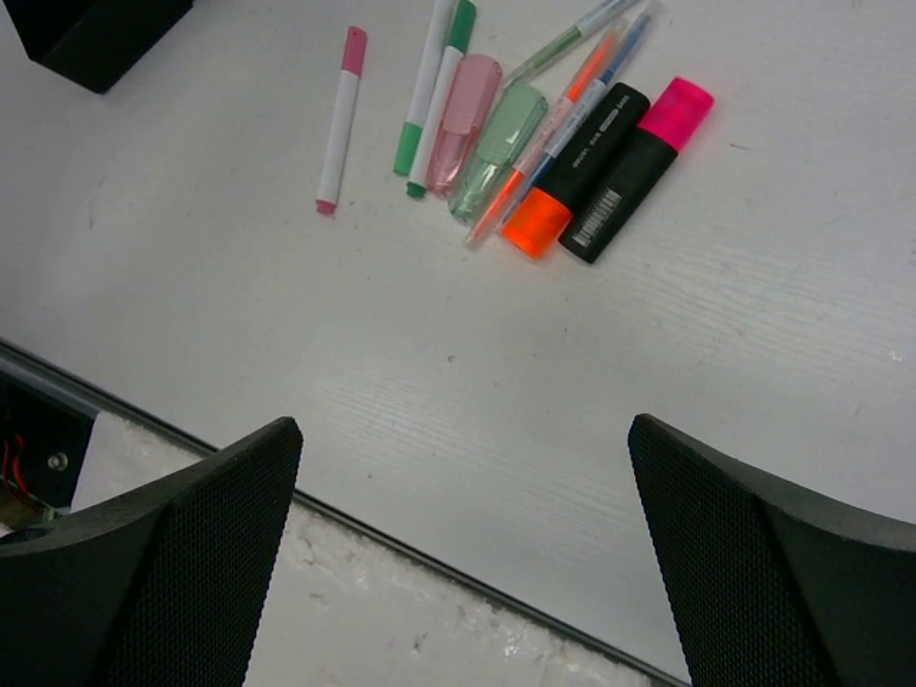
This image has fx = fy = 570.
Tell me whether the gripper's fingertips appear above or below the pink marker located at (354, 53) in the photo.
In the photo, the gripper's fingertips are below the pink marker located at (354, 53).
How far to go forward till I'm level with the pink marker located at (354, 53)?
Still 298 millimeters.
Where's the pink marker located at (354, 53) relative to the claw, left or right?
Left.
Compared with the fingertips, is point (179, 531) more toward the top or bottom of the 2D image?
Point (179, 531) is nearer the bottom of the 2D image than the fingertips.
